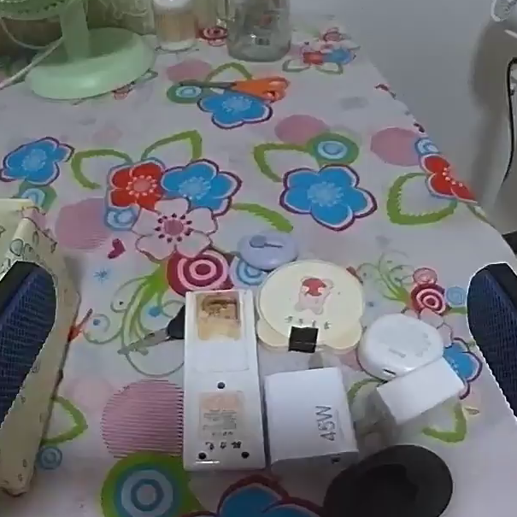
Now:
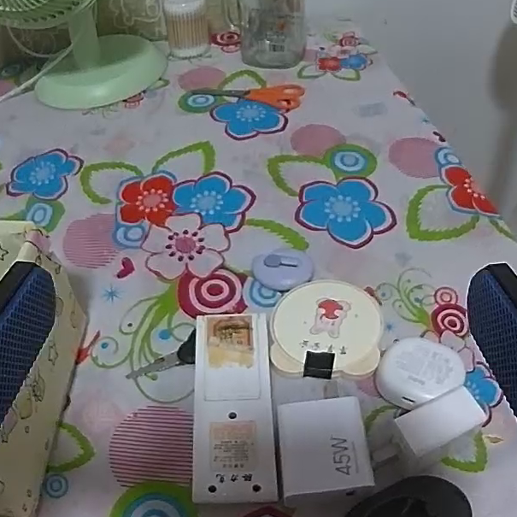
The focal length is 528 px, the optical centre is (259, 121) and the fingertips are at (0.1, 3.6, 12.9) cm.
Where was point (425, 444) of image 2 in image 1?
[406, 413]
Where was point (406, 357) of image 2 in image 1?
[386, 332]
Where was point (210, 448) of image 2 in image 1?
[199, 417]
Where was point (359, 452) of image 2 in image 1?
[342, 420]
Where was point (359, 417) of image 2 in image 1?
[342, 388]
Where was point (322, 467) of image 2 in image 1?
[307, 434]
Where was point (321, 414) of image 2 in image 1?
[306, 384]
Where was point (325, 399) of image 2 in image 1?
[309, 370]
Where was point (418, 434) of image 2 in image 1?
[399, 404]
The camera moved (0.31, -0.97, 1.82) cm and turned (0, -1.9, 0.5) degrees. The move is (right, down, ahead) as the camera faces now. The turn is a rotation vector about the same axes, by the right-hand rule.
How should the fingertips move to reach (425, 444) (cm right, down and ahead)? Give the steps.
In image 1: (406, 413)
Lens distortion: too large to triangulate
Depth: about 21.9 cm
Right of the camera: about 8.4 cm
Down from the camera: about 16.3 cm
Offset = (right, down, depth) - fingertips = (8.4, 16.3, 21.9) - (0.1, 3.6, 12.9) = (8.3, 12.7, 9.0) cm
Is that point where the fingertips would close? no
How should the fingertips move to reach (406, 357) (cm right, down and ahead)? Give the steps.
In image 1: (386, 332)
Lens distortion: too large to triangulate
Depth: about 28.4 cm
Right of the camera: about 8.8 cm
Down from the camera: about 14.1 cm
Offset = (right, down, depth) - fingertips = (8.8, 14.1, 28.4) - (0.1, 3.6, 12.9) = (8.7, 10.5, 15.5) cm
Is that point where the fingertips would close? no
